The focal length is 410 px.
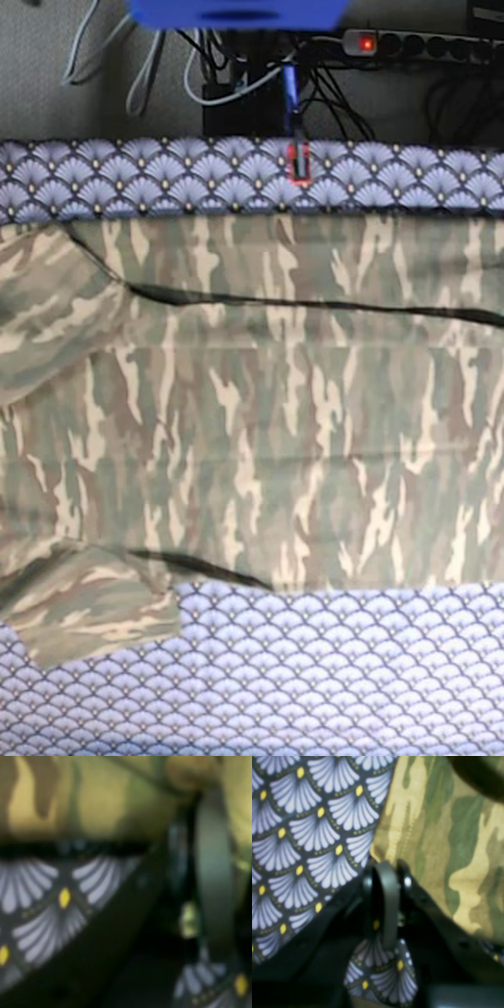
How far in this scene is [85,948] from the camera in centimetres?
7.2

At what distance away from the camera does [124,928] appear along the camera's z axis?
0.245 ft

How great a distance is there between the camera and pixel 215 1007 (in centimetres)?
11.4

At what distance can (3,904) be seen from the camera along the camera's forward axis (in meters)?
0.138
